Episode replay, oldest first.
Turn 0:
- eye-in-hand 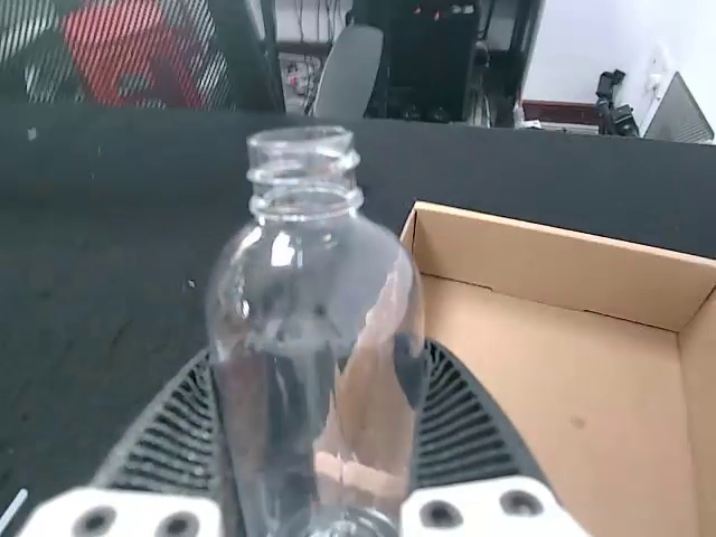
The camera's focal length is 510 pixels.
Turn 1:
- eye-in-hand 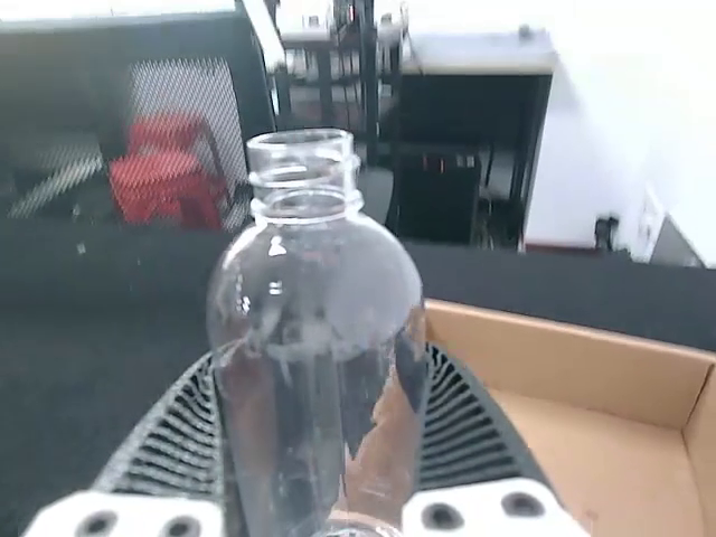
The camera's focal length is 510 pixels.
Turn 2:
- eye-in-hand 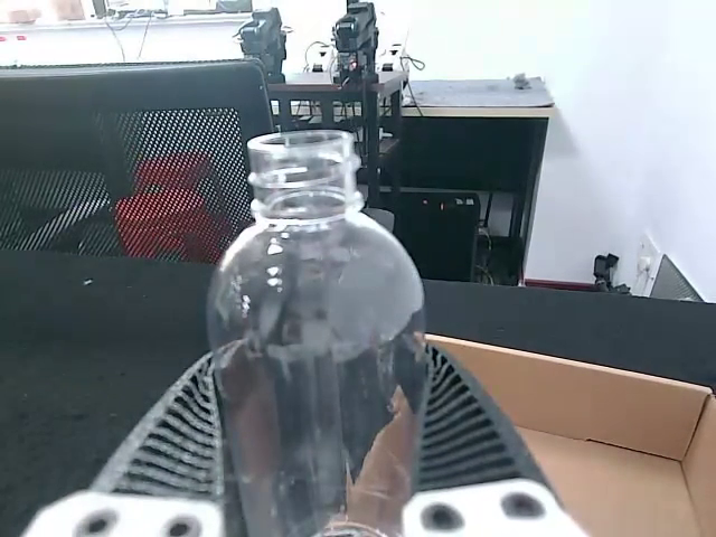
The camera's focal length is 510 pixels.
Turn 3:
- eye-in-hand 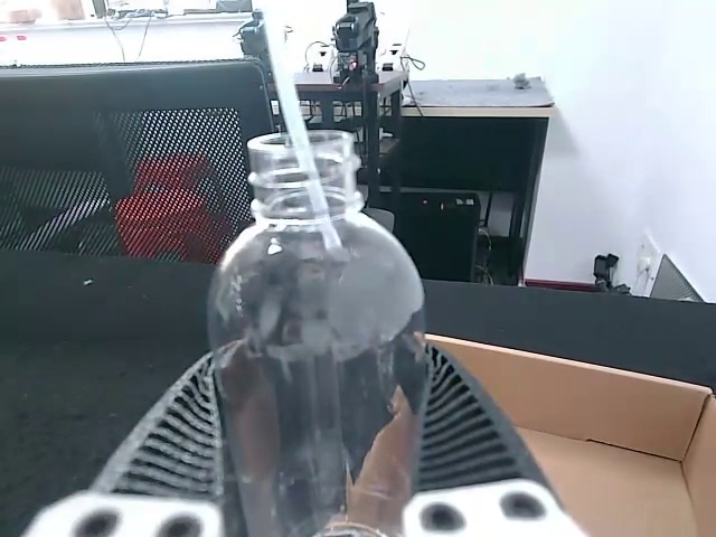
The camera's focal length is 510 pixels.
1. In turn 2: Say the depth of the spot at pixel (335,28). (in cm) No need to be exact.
106 cm
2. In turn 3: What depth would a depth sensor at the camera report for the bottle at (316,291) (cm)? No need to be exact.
10 cm
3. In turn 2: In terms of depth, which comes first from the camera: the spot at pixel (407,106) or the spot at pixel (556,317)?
The spot at pixel (556,317)
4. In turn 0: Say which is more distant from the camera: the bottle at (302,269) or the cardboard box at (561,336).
The cardboard box
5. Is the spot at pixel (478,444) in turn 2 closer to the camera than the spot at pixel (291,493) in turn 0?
Yes
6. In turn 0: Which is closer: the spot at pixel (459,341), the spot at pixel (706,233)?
The spot at pixel (459,341)
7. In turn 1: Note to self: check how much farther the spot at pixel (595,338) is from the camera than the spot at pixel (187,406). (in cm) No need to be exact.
13 cm
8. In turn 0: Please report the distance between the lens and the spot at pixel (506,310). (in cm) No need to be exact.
27 cm
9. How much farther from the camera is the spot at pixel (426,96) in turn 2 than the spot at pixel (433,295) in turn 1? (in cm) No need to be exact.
115 cm
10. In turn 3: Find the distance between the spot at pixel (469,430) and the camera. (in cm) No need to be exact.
10 cm
